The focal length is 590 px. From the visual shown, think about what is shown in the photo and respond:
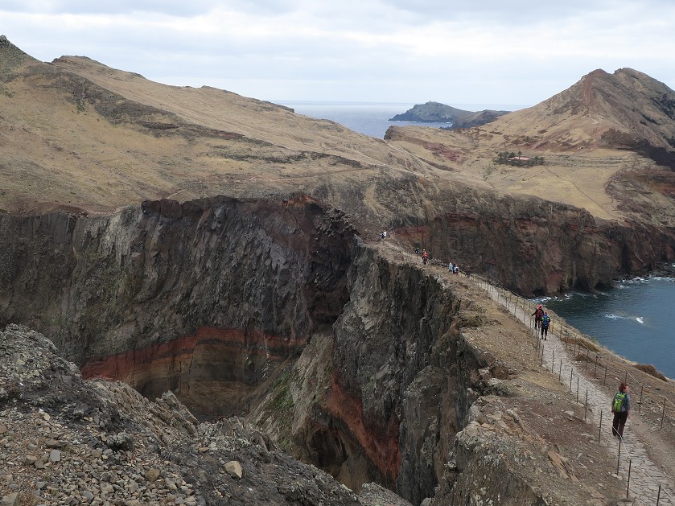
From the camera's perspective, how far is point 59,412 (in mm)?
14875

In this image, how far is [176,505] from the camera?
465 inches

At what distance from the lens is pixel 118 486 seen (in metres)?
12.1

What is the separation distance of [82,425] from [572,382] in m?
19.4

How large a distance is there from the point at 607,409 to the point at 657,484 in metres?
5.07

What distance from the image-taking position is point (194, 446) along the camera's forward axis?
1563 cm

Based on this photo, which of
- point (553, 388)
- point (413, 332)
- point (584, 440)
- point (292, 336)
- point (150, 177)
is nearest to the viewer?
point (584, 440)

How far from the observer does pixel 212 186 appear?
68613 mm

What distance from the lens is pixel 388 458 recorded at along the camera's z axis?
3742cm

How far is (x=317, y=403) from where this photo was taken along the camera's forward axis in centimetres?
4585

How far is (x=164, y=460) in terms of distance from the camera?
13856 millimetres

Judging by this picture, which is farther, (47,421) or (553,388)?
(553,388)

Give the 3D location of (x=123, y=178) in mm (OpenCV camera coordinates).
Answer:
(-25552, -8925, 69860)

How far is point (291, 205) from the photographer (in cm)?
5747

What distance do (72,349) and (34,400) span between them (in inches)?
1712

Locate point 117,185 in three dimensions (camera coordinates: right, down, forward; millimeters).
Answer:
(-25436, -7791, 67496)

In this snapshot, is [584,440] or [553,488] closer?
[553,488]

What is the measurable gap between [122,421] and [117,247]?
144ft

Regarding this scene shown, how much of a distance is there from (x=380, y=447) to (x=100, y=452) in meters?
28.1

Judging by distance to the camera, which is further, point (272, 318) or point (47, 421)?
point (272, 318)

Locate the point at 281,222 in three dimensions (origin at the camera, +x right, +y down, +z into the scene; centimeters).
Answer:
(-552, -299, 5773)

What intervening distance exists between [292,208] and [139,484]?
45993 mm

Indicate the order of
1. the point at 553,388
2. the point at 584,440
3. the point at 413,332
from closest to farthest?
the point at 584,440 < the point at 553,388 < the point at 413,332
